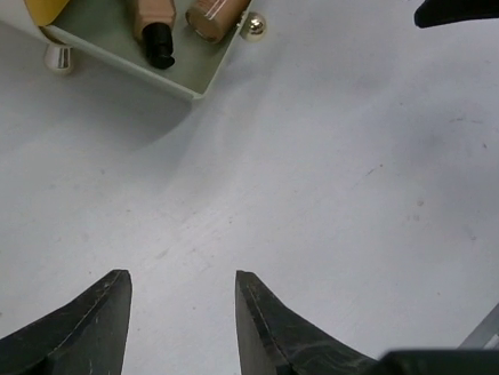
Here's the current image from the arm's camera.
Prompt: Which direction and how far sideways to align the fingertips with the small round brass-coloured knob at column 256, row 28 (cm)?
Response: right 5.1

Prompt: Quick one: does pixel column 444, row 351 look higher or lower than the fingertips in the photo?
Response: lower

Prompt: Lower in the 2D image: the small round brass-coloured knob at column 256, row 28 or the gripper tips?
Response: the gripper tips

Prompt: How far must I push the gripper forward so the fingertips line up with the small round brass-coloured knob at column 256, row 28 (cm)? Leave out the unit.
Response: 26.9

